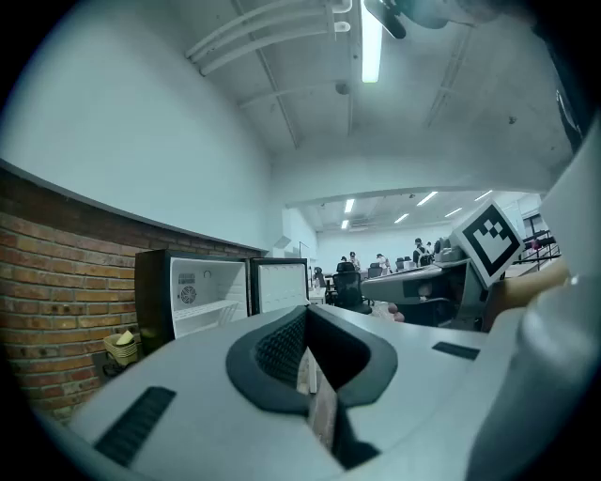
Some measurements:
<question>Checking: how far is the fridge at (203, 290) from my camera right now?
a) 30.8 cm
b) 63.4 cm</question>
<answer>b) 63.4 cm</answer>
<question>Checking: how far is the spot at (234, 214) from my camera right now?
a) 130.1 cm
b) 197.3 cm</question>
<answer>a) 130.1 cm</answer>
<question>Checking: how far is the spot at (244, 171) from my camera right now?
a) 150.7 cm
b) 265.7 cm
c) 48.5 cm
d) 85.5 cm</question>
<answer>a) 150.7 cm</answer>
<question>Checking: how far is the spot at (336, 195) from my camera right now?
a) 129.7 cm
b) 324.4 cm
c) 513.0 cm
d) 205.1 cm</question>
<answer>d) 205.1 cm</answer>
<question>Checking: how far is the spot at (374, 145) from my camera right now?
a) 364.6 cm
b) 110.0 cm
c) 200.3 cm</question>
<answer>c) 200.3 cm</answer>
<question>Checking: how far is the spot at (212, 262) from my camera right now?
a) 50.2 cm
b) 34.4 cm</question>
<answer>a) 50.2 cm</answer>
